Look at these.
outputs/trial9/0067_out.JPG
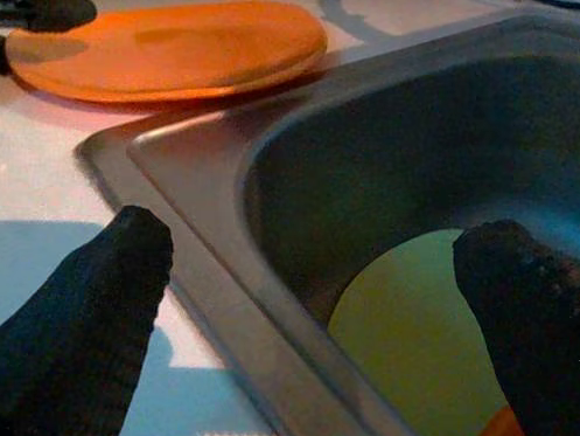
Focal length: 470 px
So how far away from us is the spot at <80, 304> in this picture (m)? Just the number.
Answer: 0.07
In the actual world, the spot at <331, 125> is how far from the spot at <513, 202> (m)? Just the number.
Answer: 0.22
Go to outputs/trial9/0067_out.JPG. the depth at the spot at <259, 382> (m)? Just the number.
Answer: 0.14
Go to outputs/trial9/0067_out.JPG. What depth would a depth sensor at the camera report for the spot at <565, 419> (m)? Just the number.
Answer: 0.07
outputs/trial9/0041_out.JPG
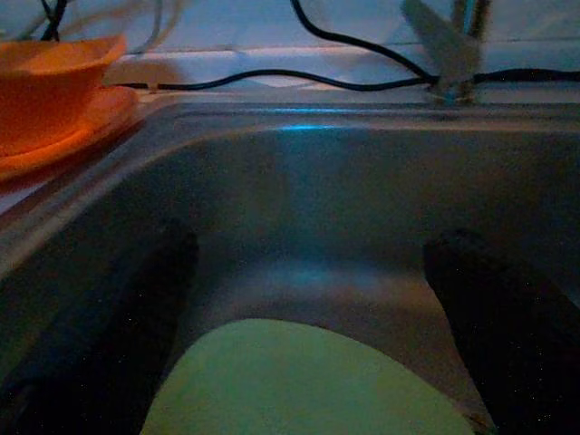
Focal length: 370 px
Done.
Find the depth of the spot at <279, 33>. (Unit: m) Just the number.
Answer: 0.36
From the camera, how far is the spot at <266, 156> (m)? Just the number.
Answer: 0.31
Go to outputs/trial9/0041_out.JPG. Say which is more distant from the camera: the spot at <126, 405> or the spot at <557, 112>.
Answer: spot at <557, 112>
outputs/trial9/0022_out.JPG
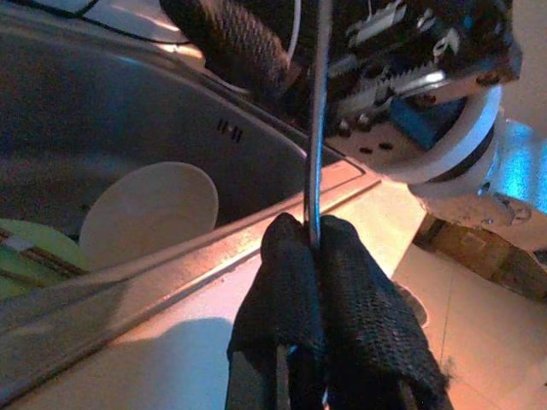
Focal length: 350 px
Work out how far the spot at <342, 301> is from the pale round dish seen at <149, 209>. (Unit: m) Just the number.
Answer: 0.40
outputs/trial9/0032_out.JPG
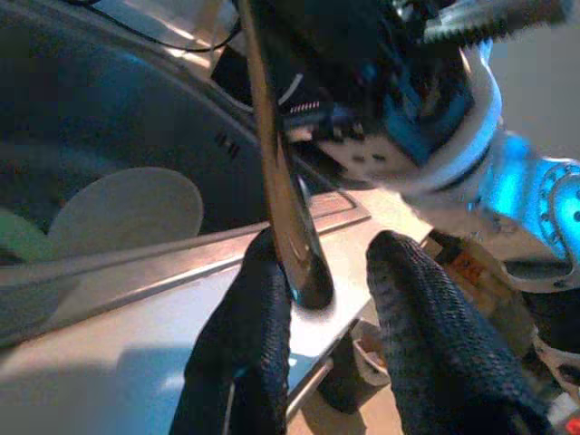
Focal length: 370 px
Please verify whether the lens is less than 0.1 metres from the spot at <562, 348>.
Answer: No.
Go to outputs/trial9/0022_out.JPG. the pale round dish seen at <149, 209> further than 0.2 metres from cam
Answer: Yes.
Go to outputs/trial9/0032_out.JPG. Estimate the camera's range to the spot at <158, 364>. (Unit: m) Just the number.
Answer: 0.15
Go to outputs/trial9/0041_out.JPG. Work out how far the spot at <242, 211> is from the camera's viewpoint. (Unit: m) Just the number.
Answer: 0.32
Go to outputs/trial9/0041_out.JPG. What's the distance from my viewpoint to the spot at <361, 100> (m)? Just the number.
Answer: 0.34
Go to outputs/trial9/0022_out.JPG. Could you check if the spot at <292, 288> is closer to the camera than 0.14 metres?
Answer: Yes.
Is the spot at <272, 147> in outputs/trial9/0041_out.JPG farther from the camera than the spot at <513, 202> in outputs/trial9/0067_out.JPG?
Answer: No.
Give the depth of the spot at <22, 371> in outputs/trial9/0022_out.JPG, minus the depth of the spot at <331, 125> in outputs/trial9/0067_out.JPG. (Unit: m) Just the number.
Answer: -0.20
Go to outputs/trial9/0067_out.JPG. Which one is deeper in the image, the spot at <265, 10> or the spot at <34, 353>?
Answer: spot at <265, 10>
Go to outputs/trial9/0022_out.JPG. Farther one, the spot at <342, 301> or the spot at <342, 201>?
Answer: spot at <342, 201>
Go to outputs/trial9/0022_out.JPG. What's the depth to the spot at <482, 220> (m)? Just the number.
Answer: 0.19
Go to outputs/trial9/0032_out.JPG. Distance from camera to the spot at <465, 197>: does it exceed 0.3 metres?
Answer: No.
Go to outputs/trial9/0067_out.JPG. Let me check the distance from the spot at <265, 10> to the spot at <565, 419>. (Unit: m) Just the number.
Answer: 0.40
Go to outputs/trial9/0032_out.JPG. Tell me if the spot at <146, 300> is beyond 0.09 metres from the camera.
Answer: Yes.
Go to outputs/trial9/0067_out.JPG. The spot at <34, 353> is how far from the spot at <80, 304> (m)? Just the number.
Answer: 0.01
